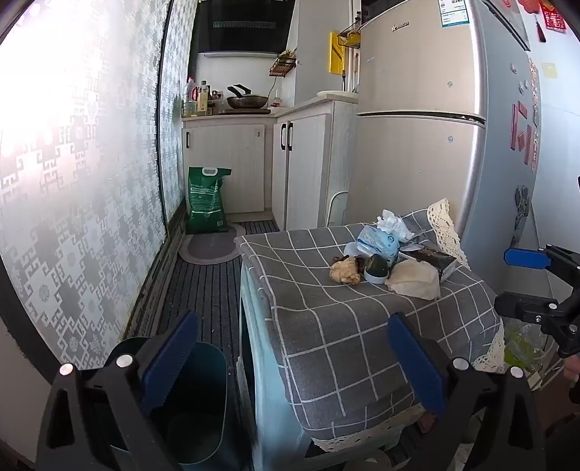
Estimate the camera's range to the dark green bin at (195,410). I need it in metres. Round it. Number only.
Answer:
0.42
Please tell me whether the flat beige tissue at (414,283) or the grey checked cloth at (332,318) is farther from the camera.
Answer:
flat beige tissue
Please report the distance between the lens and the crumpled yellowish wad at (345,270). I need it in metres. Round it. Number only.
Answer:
0.26
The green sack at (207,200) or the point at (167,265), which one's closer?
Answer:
point at (167,265)
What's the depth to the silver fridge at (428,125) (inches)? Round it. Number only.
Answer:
13
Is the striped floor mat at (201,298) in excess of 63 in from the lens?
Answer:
No
